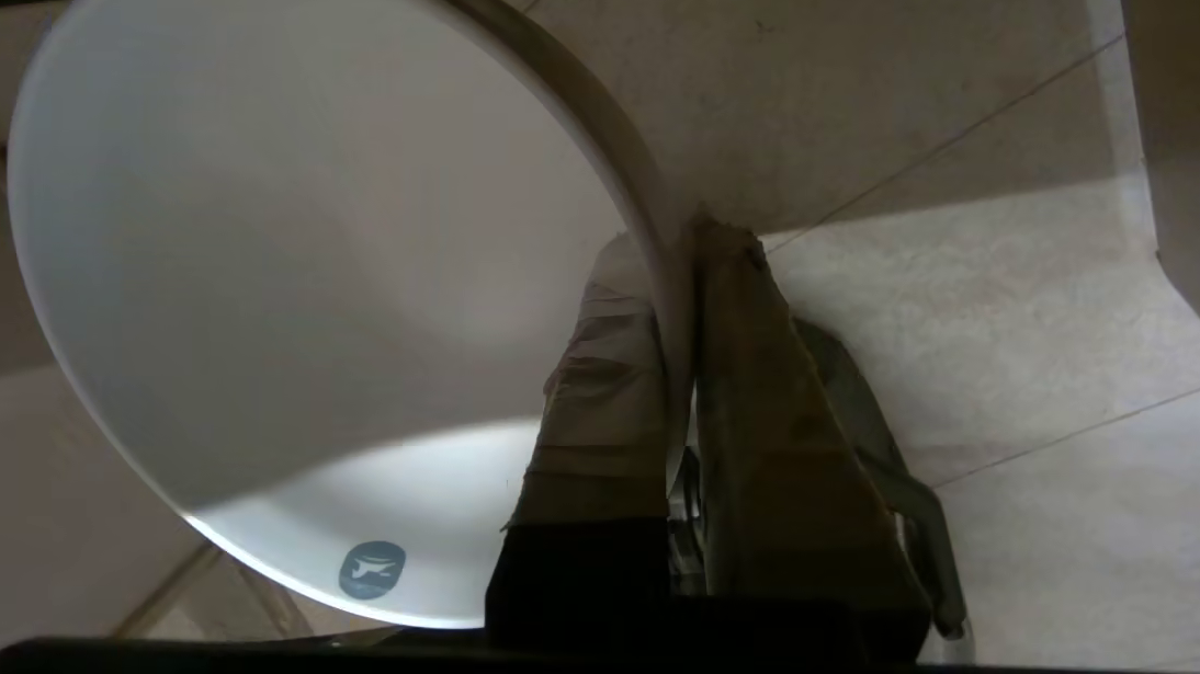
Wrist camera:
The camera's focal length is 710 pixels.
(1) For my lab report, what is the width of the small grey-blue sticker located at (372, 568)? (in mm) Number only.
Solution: 13
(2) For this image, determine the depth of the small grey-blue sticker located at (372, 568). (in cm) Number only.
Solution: 15.8
